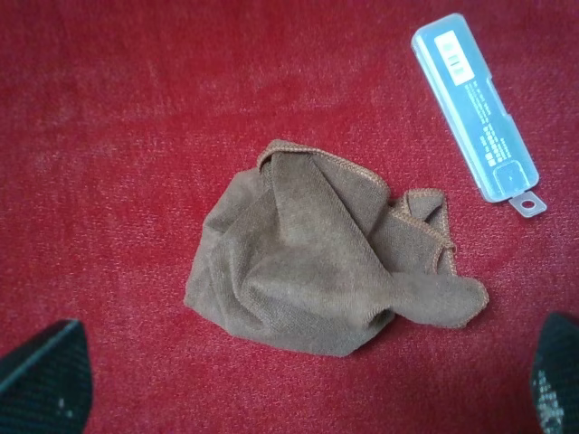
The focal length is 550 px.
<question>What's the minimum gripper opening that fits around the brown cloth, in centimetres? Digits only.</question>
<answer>11.4</answer>
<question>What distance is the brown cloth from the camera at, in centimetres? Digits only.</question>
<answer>29.4</answer>
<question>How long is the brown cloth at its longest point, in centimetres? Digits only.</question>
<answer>18.1</answer>
